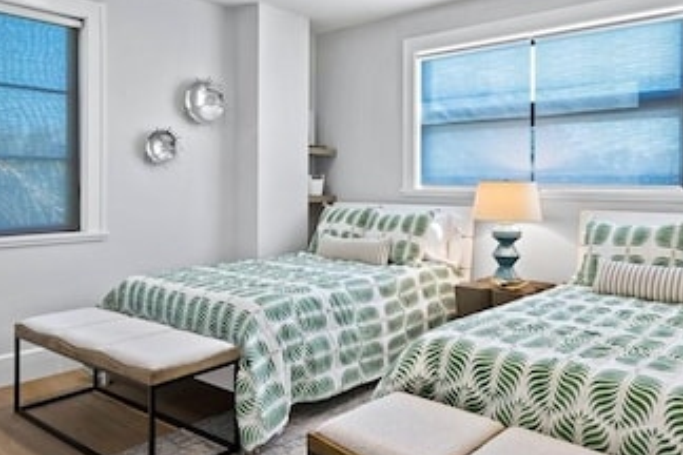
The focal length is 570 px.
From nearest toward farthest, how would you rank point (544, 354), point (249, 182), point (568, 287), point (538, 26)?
point (544, 354) → point (568, 287) → point (538, 26) → point (249, 182)

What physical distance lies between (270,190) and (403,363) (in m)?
2.74

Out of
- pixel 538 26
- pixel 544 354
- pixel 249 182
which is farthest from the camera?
pixel 249 182

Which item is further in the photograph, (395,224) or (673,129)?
(395,224)

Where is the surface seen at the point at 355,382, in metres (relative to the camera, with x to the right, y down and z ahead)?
(0.10, 0.85, 3.23)

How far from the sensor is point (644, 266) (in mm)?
2768

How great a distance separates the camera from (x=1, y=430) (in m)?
3.10

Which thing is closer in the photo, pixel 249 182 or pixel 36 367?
pixel 36 367

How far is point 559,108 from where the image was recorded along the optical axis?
372 centimetres

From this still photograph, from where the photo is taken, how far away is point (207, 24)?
14.8ft

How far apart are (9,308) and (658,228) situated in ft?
12.5

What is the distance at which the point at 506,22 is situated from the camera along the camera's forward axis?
388 centimetres

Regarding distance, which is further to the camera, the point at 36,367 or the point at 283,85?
the point at 283,85

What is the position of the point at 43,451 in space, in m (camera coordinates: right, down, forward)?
(-1.32, 1.00, 2.86)

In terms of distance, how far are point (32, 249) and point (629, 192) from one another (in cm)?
373

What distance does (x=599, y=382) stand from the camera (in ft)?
5.65

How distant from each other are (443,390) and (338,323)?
1.19 meters

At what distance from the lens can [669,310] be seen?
8.08 feet

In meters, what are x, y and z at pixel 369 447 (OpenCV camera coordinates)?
(0.10, 0.64, 1.72)

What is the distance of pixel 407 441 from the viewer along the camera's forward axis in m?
1.71

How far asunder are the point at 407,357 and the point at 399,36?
3.18 meters

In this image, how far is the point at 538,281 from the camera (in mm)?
3809

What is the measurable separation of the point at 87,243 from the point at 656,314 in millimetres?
3465
